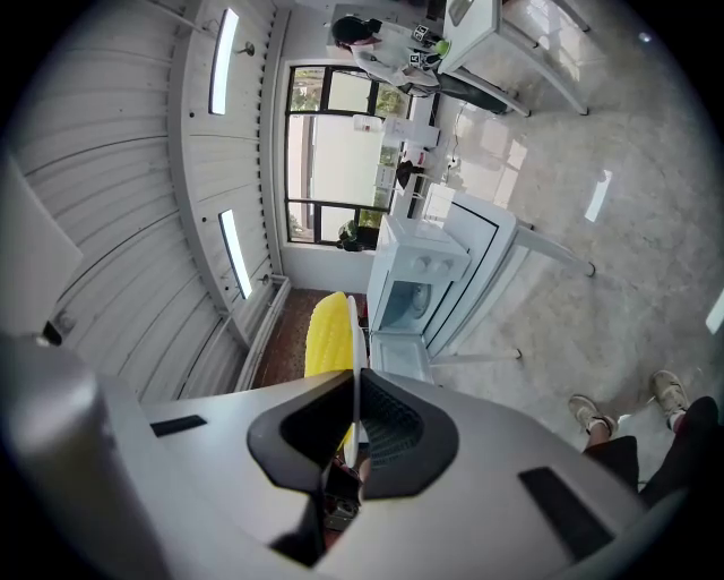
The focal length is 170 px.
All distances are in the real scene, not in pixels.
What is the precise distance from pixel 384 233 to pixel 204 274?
2.158m

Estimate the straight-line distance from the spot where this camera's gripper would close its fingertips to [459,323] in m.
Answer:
0.562

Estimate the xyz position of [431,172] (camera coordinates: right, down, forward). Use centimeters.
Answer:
(109.9, -181.5, 228.3)

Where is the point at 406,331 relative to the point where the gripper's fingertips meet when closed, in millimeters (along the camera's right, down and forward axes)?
(208, 140, 632)

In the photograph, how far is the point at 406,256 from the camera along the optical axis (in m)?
0.471

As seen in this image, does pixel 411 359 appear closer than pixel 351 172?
Yes

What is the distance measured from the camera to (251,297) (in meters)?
2.974

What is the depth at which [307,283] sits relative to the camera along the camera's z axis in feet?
13.766

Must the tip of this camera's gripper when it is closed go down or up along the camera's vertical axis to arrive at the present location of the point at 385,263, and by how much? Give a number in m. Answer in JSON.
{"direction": "up", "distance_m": 0.139}

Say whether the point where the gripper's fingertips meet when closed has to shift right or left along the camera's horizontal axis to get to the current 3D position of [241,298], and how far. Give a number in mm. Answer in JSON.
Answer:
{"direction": "left", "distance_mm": 2073}

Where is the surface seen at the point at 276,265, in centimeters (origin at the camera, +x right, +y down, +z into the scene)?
(-199.5, -52.9, 375.4)

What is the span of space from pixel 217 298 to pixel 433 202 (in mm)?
2523

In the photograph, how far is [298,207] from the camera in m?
3.335

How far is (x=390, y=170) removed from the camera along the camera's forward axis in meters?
2.506

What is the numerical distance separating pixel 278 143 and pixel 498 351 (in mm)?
4138

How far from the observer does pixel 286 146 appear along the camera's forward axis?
2.542 m

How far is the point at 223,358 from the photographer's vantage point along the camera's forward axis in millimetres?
2069

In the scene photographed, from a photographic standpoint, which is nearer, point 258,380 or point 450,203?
point 450,203

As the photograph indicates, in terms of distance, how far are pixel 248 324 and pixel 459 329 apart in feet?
11.357

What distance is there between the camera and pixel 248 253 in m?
2.680

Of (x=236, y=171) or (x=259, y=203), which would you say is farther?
(x=259, y=203)

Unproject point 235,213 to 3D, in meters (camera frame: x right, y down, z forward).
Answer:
(-1.898, -1.127, 2.121)

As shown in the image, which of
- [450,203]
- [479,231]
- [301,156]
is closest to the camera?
[479,231]

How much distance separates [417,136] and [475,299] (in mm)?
2838

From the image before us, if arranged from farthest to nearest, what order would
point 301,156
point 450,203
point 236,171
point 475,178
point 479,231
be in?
point 301,156, point 236,171, point 475,178, point 450,203, point 479,231

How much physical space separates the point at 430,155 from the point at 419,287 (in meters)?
2.729

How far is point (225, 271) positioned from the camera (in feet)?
6.901
